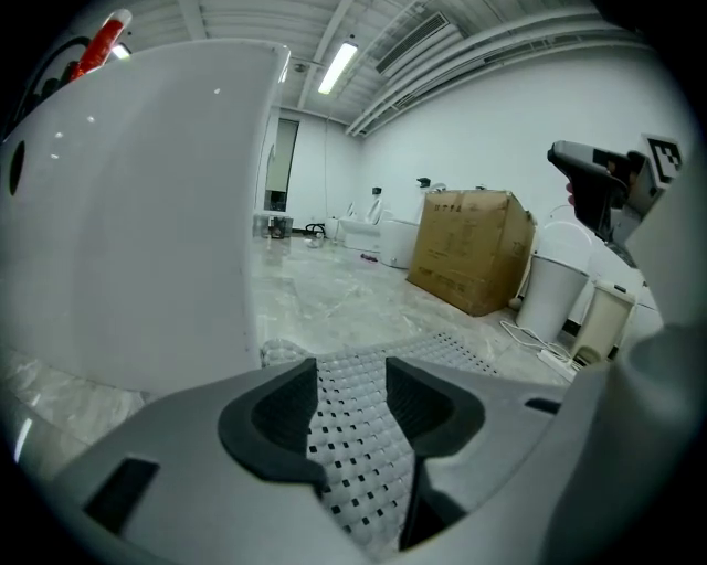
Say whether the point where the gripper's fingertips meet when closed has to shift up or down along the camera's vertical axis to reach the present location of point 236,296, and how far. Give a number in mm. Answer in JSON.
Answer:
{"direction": "up", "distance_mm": 33}

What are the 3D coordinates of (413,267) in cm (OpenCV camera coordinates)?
(42.5, -8.7, 110.4)

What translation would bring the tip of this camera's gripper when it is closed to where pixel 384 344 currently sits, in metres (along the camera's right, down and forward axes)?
(0.088, 0.136, 0.352)

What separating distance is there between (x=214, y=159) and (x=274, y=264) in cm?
98.3

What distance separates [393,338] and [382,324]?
2.97 inches

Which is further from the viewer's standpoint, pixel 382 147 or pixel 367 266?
pixel 382 147

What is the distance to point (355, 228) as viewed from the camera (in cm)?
223.7

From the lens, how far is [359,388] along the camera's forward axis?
0.306 meters

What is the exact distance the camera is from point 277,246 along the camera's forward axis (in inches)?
64.72

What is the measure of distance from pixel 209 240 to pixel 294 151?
3826 millimetres

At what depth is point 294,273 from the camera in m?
0.946

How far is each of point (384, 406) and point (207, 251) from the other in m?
0.378

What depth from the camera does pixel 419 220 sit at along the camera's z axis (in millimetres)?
2031

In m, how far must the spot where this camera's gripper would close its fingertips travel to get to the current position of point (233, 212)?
0.200

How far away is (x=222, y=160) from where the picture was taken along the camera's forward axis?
0.431 feet

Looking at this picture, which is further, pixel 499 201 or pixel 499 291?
pixel 499 291

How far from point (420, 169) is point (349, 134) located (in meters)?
2.281

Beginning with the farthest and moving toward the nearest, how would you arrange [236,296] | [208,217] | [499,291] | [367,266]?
1. [367,266]
2. [499,291]
3. [236,296]
4. [208,217]

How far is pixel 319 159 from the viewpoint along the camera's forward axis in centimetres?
303.2

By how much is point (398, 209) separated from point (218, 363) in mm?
2650

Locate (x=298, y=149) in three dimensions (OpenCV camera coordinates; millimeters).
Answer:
(-1085, -2680, 2803)

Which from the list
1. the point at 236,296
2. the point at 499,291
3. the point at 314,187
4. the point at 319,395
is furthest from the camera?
the point at 314,187

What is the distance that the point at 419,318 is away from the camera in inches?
25.68

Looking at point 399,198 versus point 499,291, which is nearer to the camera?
point 499,291

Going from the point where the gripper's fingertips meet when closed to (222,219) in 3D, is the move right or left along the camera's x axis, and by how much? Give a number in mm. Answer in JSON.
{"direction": "left", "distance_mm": 154}

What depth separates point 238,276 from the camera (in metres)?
0.182

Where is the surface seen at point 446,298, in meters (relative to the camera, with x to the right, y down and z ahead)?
(0.541, 0.105, 0.872)
